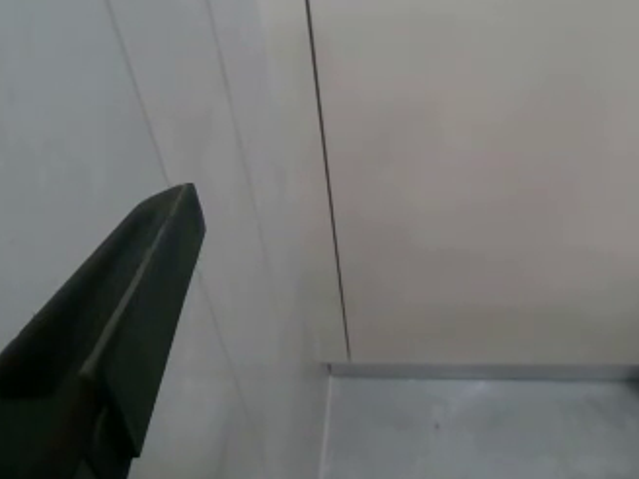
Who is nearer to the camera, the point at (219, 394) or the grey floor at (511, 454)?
The point at (219, 394).

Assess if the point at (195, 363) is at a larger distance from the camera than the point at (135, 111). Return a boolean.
True

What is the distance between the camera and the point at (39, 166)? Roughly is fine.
191 mm.

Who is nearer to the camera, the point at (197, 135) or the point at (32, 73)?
The point at (32, 73).

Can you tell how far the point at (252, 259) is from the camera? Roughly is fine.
438 mm.

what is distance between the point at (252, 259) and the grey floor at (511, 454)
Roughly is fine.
440 mm.

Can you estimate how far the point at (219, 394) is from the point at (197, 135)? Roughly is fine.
143 mm.

